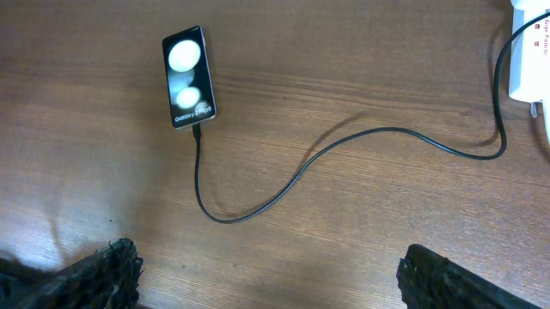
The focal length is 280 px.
In the eye-in-hand camera, how far vertically is the phone from the gripper's approach line?
Options: 2.4cm down | 2.4cm up
2.4cm up
Exercise: find the lateral displacement from the fingertips to the phone.
Options: 14.0cm right | 14.0cm left
14.0cm left
The phone: still ahead of the fingertips after they advance 20cm in the direction they face?
Options: Yes | No
Yes
